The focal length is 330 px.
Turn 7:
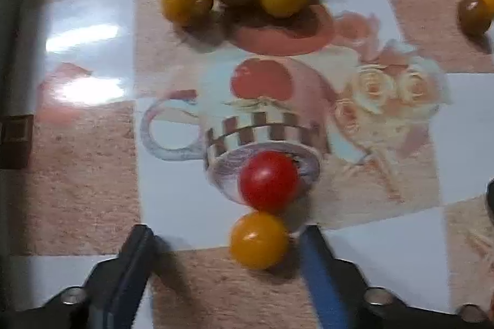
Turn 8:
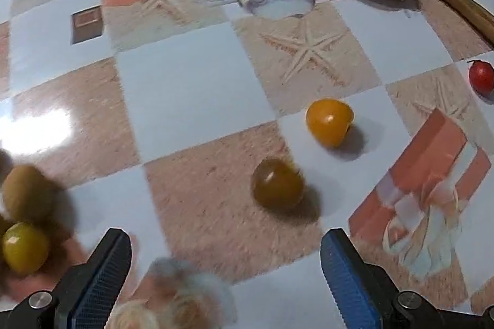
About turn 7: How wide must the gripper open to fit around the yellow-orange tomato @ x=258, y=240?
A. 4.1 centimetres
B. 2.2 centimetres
B.
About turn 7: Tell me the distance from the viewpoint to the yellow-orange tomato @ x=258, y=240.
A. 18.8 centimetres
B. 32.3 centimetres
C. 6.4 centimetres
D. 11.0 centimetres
D.
